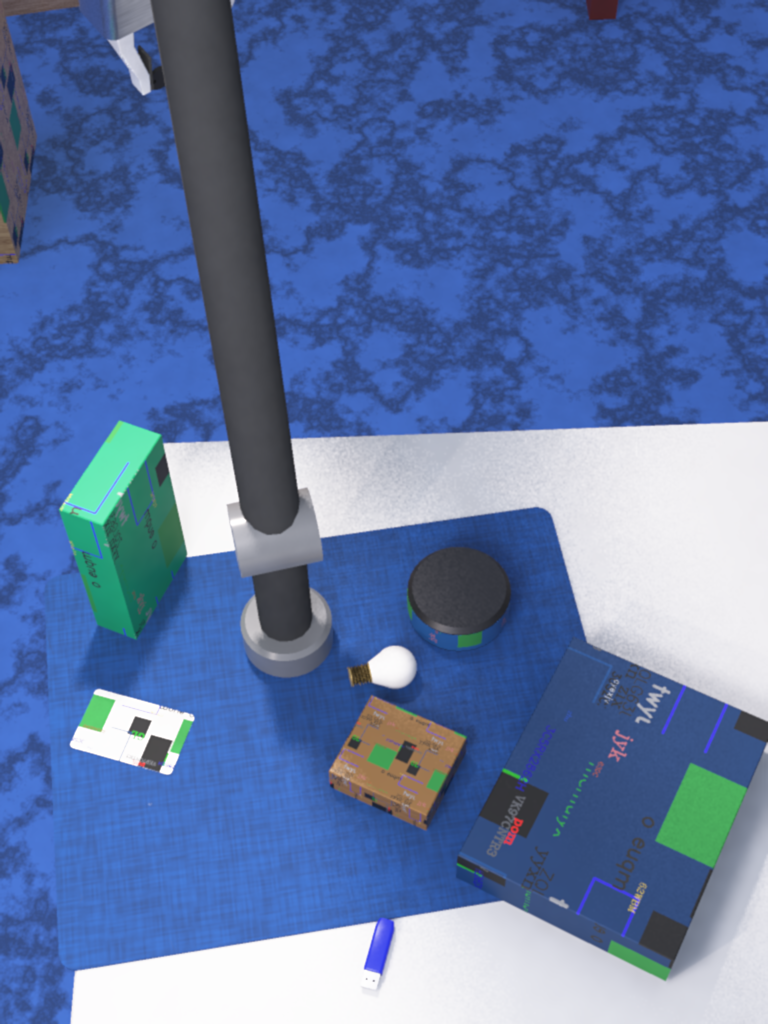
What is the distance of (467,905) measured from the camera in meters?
1.114

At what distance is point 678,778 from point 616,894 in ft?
0.342

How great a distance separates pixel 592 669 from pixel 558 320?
1.615m

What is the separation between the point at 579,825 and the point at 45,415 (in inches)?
67.64

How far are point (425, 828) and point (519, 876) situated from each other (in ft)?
0.310

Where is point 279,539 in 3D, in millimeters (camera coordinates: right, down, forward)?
(-76, 20, 1090)

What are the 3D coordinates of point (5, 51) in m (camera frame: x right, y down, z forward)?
(-0.696, -0.847, 2.770)

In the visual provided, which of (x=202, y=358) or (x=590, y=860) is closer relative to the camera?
(x=590, y=860)

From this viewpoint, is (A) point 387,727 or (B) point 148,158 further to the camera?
(B) point 148,158

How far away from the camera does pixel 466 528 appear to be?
1308 mm

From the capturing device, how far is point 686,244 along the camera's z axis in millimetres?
2819

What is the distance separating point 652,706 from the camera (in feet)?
3.794

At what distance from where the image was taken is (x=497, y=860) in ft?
3.566

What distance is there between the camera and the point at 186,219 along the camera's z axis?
2.878 metres

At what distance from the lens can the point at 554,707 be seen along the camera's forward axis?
1.157m

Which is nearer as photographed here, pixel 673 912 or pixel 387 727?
pixel 673 912

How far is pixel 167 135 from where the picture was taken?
3016 mm
